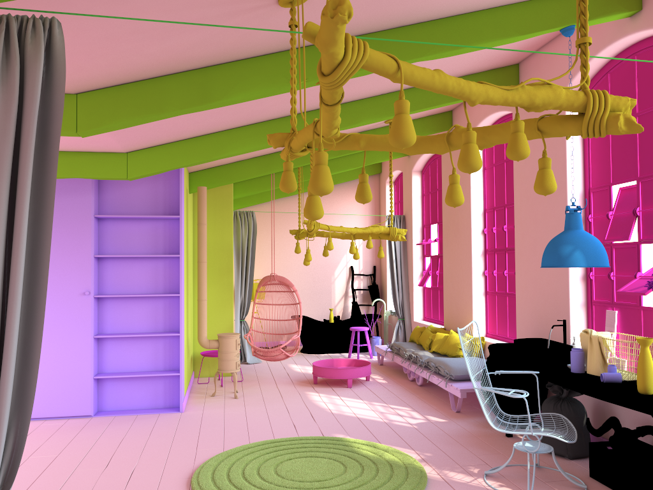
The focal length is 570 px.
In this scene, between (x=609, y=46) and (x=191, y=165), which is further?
(x=191, y=165)

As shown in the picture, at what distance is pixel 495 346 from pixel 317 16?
13.8 feet

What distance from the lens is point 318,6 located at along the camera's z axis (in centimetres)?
358

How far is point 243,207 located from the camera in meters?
12.2

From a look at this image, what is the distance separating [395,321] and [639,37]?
765 cm

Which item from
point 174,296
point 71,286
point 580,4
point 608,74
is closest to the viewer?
point 580,4

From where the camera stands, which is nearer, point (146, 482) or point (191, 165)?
point (146, 482)

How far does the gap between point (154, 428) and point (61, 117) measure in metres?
4.56

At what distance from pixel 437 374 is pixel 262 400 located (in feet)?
7.54

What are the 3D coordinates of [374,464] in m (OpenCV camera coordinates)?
(0.41, 1.80, 4.80)

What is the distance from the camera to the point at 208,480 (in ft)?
14.5

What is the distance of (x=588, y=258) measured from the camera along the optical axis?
440 cm

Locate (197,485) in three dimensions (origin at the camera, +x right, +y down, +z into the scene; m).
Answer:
(-0.99, 1.80, 4.35)

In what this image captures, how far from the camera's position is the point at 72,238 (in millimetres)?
6548

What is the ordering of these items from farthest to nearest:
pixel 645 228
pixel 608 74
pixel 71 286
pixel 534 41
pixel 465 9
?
pixel 71 286
pixel 534 41
pixel 608 74
pixel 645 228
pixel 465 9

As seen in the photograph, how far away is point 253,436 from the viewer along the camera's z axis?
227 inches

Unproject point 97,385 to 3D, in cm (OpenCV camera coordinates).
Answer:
(-274, 160, 679)

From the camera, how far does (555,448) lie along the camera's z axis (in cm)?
506

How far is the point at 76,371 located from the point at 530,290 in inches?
209

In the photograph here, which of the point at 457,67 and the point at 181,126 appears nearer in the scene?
the point at 181,126

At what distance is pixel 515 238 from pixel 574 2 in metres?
2.91

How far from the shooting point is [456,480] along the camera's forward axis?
451cm

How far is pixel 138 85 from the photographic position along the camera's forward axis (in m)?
4.01
